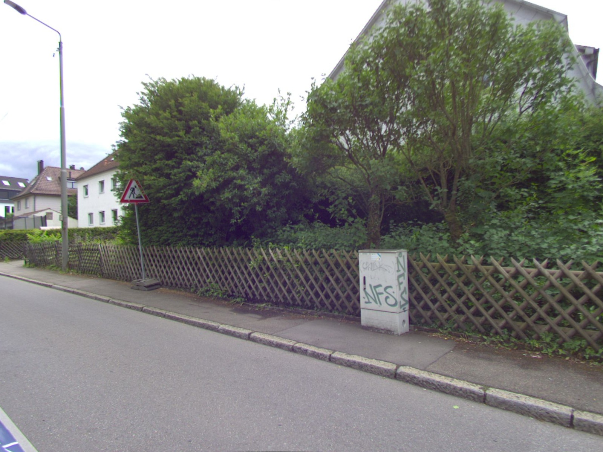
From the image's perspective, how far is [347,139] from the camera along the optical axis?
23.2 feet

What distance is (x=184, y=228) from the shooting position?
30.5ft

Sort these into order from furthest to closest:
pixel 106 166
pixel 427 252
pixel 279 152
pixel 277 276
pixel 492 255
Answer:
pixel 106 166 → pixel 279 152 → pixel 277 276 → pixel 427 252 → pixel 492 255

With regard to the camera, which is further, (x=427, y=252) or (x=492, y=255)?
(x=427, y=252)

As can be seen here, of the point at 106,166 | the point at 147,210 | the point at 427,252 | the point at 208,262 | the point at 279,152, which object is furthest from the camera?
the point at 106,166

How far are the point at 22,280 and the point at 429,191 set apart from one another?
1285 centimetres

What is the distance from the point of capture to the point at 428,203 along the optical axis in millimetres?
9006

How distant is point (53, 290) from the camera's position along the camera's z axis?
32.8 feet

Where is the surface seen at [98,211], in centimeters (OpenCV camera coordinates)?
(-1932, -130, 3463)

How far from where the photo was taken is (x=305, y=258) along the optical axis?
665 cm

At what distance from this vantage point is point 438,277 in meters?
5.41

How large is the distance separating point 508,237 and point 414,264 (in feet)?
5.33

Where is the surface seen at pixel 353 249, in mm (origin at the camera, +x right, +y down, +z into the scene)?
(820, 369, 6019)

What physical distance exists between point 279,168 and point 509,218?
4303 millimetres

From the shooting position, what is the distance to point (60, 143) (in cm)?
1321

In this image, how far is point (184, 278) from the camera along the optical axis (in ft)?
28.7

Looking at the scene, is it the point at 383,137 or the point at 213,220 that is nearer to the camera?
the point at 383,137

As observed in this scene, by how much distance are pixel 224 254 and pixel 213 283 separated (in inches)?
26.4

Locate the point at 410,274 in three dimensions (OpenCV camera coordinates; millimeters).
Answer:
(1506, 652, 5308)

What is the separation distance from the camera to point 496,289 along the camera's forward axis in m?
4.82

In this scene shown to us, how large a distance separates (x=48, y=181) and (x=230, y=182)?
54.7m

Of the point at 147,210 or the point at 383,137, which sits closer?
the point at 383,137

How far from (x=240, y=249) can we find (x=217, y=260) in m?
1.01
